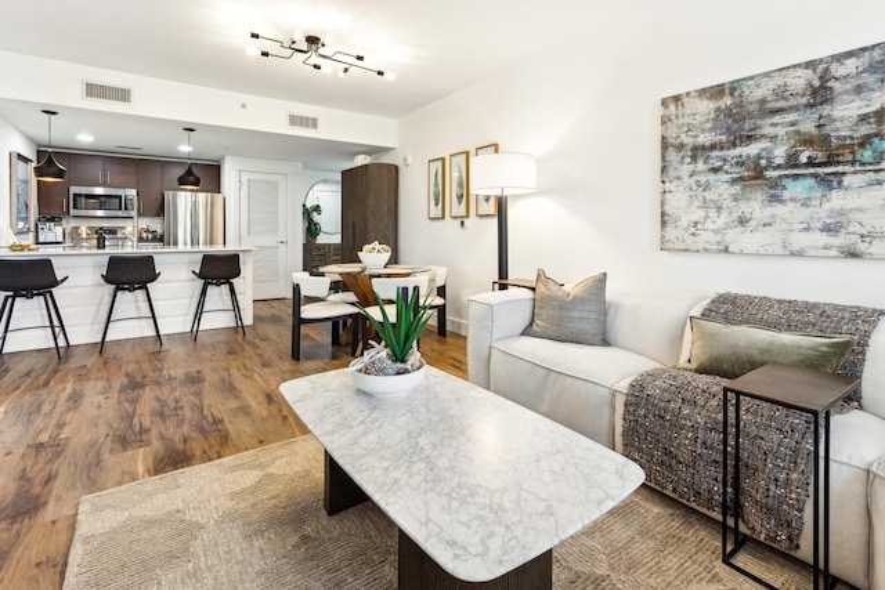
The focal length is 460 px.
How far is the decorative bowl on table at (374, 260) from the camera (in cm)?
433.6
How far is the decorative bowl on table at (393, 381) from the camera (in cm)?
172.3
